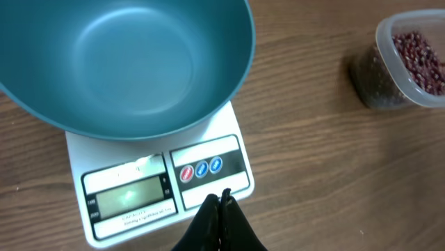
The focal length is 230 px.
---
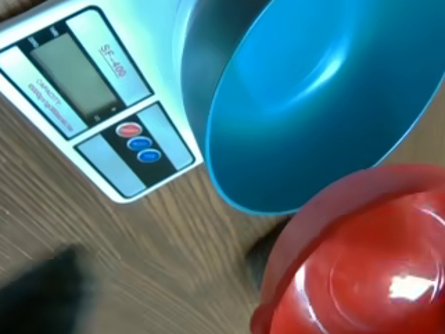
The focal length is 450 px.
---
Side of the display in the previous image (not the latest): left.
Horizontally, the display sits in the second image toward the left.
